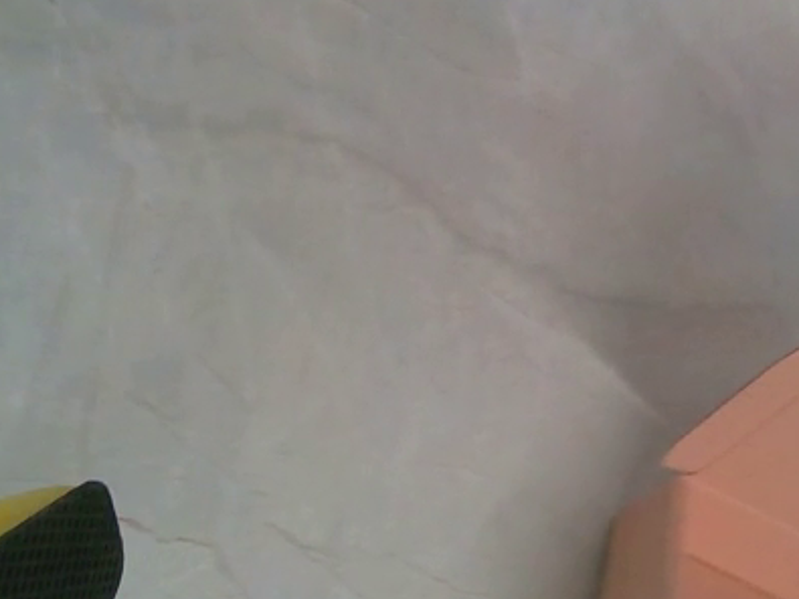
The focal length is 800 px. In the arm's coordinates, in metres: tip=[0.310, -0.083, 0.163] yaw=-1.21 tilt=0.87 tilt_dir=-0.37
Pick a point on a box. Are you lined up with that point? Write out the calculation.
Box: at (711, 553)
Spot straight below the gripper: (157, 433)
Offset right in the picture ≈ 0.182 m
Offset up in the picture ≈ -0.052 m
Picture right, in the arm's axes = (cos(yaw), sin(yaw)) = (cos(-1.21), sin(-1.21)) = (0.353, -0.936)
Picture up, in the arm's axes = (-sin(yaw), cos(yaw)) = (0.936, 0.353)
Move = offset right × picture right + offset up × picture up = 0.182 × (0.353, -0.936) + (-0.052) × (0.936, 0.353) = (0.016, -0.189) m
New position = tip + move = (0.310, -0.083) + (0.016, -0.189) = (0.326, -0.272) m
Length of the move = √(0.016² + (-0.189)²) = 0.190 m
Lined up (within 0.02 m)? 0.190 ≥ 0.02, so no
